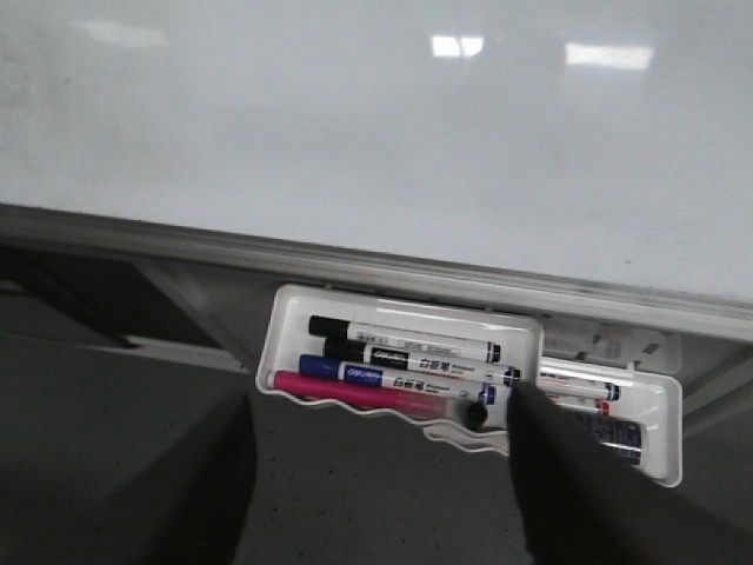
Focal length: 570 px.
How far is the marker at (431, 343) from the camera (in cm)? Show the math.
Physical size ≈ 14.4 cm
Opposite edges: (308, 325), (500, 354)
Size in pixels = sqrt((500 - 308)^2 + (354 - 325)^2) = 194 px
Depth = focal length * physical size / size in pixels = 570 * 14.4 / 194 = 42.3 cm
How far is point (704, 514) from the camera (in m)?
0.073
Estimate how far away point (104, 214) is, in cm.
30.5
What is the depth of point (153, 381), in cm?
117.0
